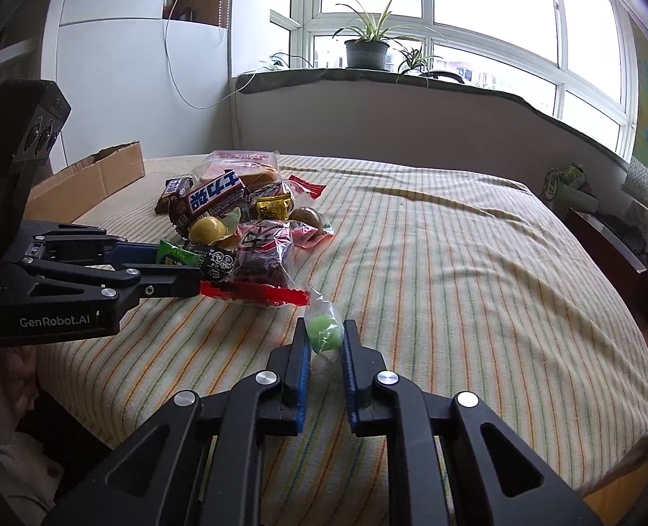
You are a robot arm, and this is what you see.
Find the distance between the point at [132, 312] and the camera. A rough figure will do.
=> 0.13 metres
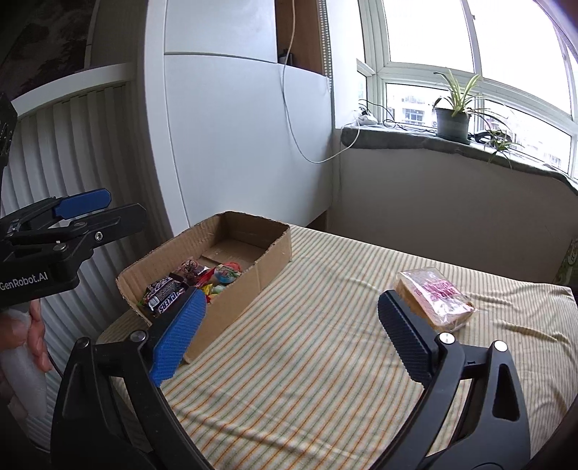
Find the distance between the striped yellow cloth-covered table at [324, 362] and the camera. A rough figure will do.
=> 0.21 metres
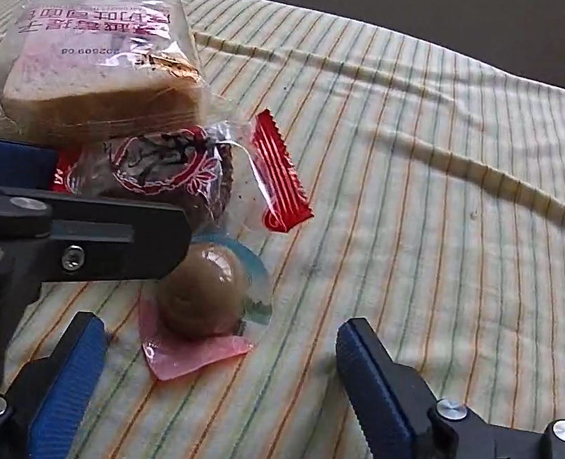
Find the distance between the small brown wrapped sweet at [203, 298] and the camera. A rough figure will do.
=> 0.11 metres
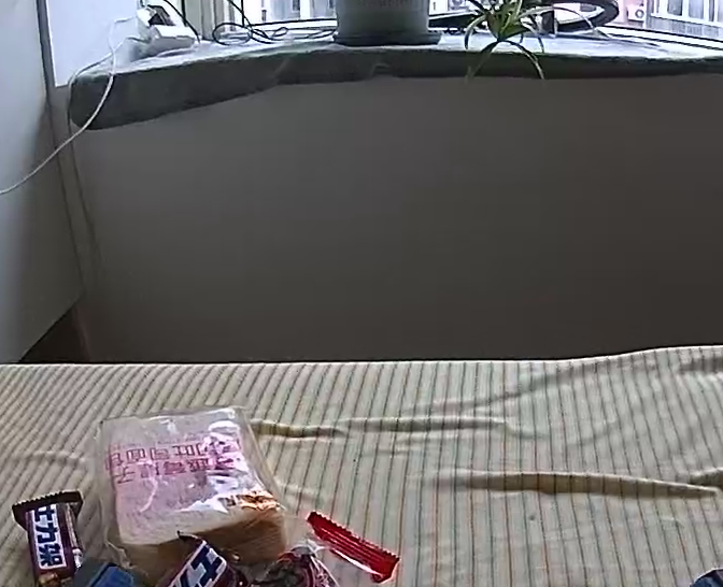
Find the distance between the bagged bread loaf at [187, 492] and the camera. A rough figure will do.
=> 0.30 metres
